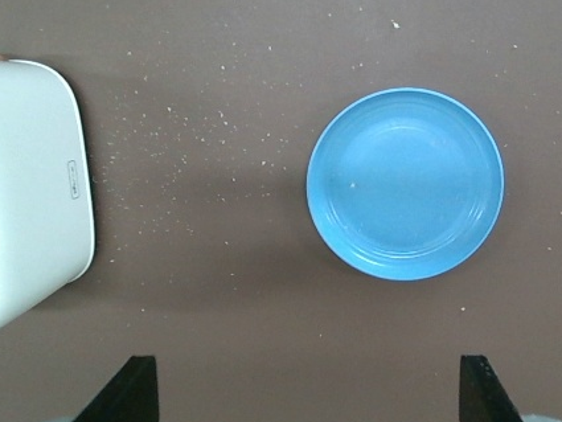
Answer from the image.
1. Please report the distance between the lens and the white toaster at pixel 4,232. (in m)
approx. 0.393 m
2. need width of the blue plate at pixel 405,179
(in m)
approx. 0.197 m
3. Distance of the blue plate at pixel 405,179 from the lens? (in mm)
approx. 532 mm
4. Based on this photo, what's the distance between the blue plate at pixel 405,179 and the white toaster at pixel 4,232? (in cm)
approx. 35.7 cm
